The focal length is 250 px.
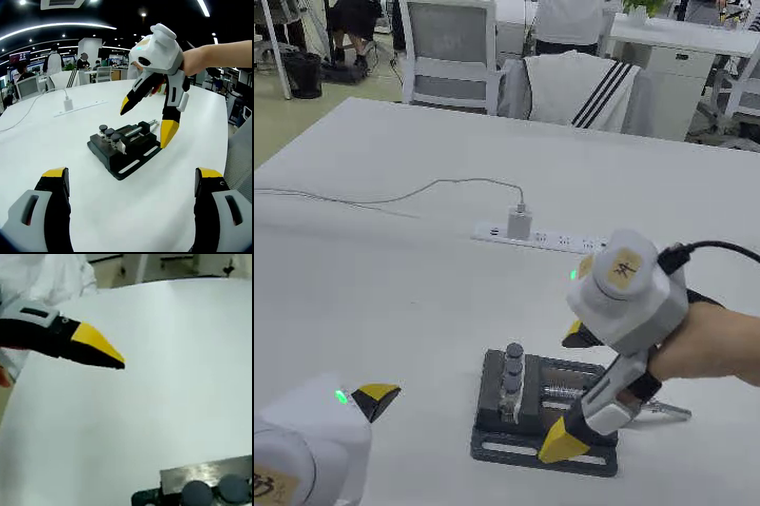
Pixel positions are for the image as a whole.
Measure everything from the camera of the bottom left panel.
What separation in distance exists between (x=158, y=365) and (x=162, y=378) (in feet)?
0.084

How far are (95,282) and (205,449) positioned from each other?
0.898 metres

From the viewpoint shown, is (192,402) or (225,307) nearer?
(192,402)

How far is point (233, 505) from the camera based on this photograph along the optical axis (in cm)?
11.4

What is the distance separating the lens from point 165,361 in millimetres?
315

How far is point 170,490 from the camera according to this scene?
145 mm

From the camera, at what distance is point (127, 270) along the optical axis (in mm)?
2763

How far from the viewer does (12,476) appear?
238mm

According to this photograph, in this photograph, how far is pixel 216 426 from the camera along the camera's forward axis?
224mm

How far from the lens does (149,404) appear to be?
26.4 cm

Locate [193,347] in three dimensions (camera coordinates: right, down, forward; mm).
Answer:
(90, -48, 330)

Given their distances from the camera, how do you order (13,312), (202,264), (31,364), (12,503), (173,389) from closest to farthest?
(13,312) < (12,503) < (173,389) < (31,364) < (202,264)

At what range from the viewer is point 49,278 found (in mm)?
775

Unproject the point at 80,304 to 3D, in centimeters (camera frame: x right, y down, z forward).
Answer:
(-10.9, -17.6, 54.0)

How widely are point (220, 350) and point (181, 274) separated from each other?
113.50 inches

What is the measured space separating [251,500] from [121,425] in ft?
0.507

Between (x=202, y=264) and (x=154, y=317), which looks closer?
(x=154, y=317)
